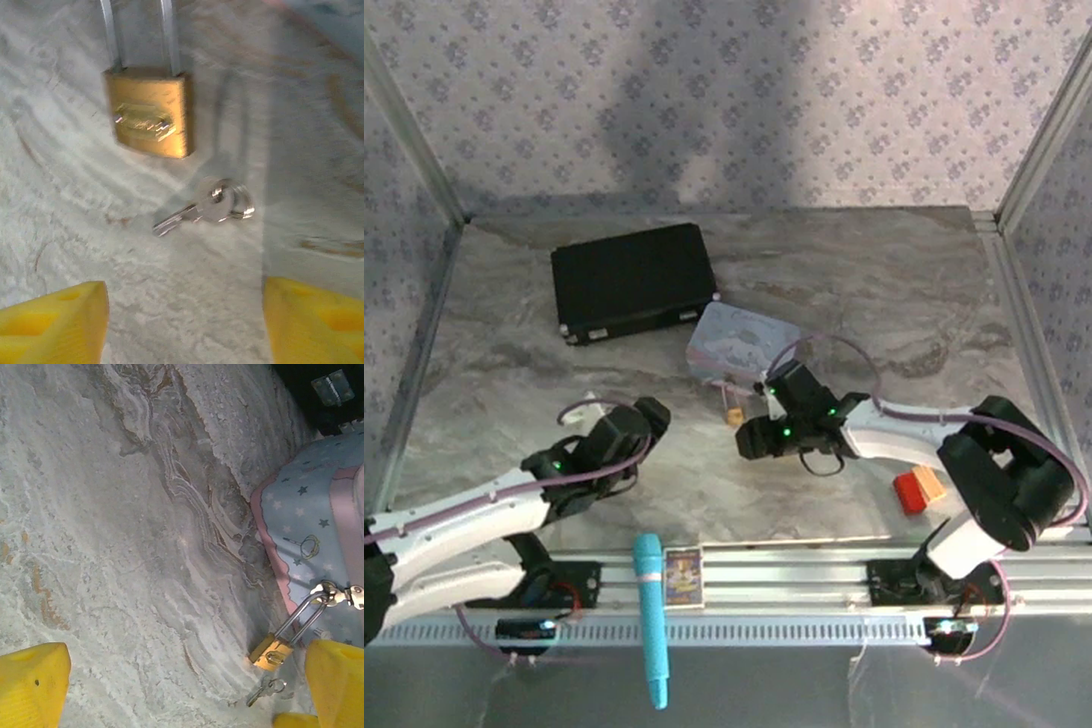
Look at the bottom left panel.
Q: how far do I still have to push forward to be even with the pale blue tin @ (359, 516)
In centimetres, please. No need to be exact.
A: 10 centimetres or so.
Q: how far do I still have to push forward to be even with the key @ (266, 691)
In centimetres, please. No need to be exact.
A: 10 centimetres or so.
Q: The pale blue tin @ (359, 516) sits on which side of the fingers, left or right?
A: That's right.
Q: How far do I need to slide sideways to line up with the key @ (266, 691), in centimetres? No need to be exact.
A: Best guess: 7 centimetres right.
